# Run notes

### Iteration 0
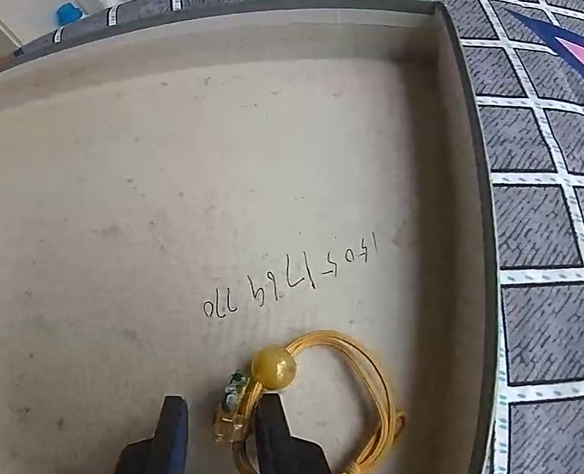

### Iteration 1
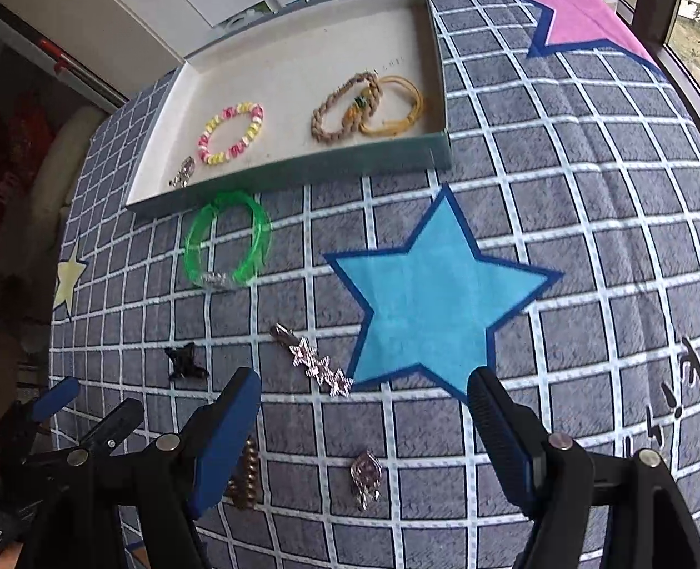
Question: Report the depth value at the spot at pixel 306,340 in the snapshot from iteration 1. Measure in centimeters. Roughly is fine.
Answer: 20

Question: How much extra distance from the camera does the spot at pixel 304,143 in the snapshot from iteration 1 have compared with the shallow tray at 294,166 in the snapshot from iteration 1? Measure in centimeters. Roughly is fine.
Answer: 3

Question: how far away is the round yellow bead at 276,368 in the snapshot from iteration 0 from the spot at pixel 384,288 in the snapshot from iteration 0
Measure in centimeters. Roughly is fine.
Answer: 4

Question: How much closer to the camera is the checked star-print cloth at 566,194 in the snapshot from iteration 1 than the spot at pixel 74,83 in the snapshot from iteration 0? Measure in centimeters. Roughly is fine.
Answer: 3

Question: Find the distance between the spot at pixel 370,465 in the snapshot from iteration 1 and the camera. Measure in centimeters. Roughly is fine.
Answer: 17

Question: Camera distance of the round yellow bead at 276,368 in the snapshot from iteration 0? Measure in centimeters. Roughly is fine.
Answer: 12

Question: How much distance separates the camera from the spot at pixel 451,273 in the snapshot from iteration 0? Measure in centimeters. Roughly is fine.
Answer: 13

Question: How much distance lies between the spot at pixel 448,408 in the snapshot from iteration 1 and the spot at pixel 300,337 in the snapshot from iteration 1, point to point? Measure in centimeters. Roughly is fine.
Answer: 10

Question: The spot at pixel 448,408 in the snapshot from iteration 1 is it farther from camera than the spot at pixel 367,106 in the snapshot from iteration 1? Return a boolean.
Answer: false

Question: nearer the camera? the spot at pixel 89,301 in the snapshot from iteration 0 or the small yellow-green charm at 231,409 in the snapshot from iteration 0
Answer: small yellow-green charm at 231,409 in the snapshot from iteration 0

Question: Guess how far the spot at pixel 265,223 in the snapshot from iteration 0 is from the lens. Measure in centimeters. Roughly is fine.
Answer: 15

